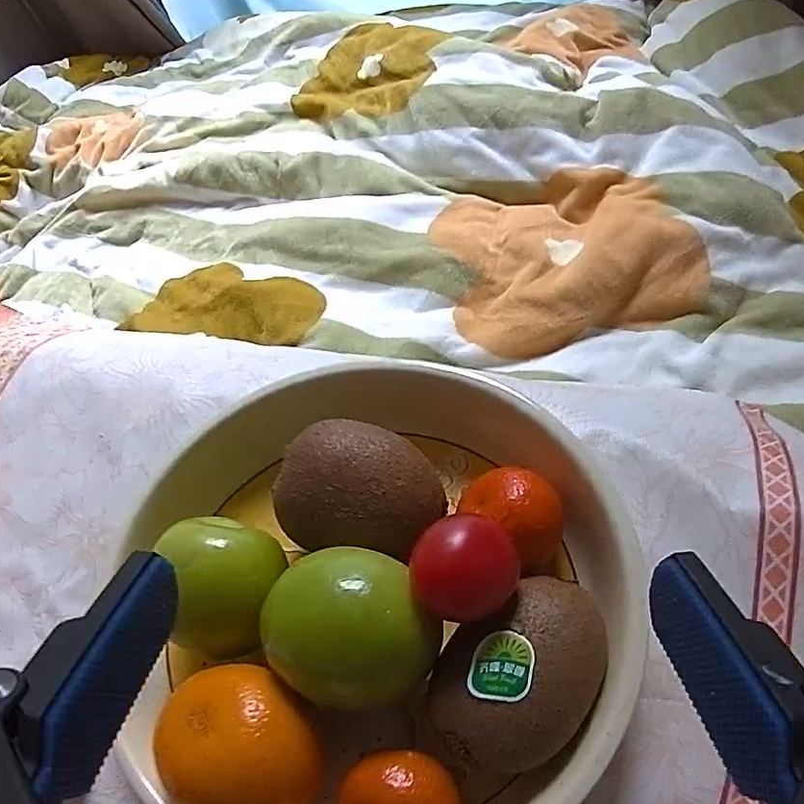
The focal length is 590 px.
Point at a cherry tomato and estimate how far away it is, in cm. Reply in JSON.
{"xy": [464, 565], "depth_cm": 15.6}
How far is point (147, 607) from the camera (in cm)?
9.7
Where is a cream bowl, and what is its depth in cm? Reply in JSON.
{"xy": [611, 507], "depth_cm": 18.0}
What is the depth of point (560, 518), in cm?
18.4
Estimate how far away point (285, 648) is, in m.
0.161
